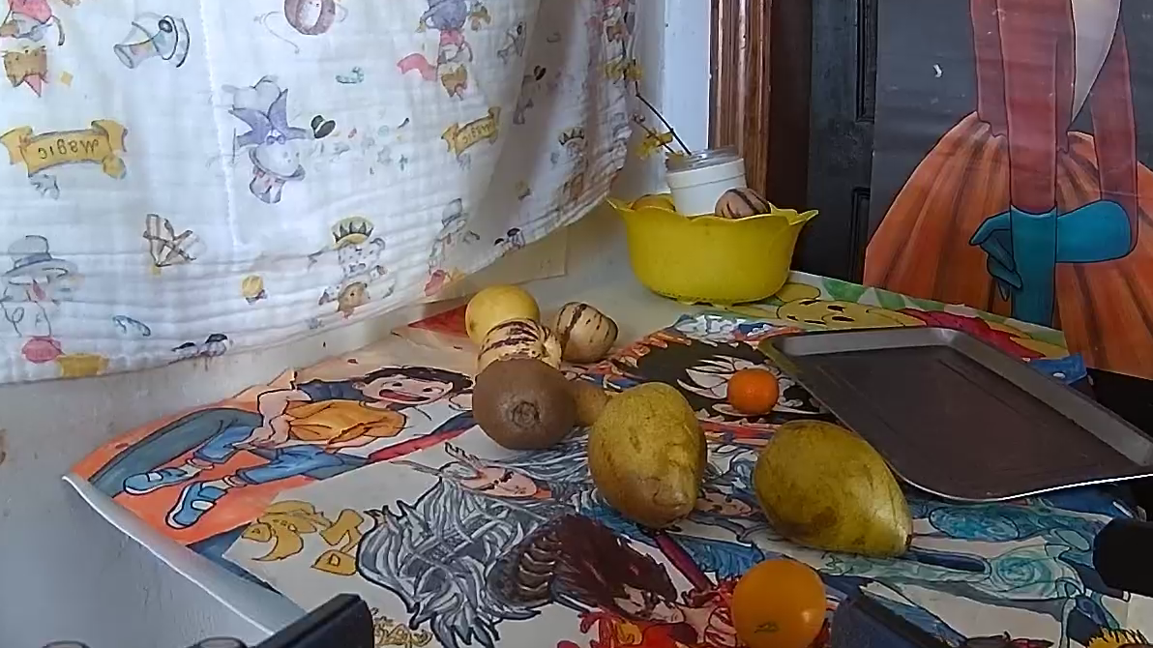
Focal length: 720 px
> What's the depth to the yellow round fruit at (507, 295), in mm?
551
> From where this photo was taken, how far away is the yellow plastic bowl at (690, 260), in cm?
69.8
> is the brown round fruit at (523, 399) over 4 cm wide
yes
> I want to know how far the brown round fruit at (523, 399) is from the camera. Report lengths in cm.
36.4
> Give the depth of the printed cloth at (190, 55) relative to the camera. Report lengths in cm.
30.7
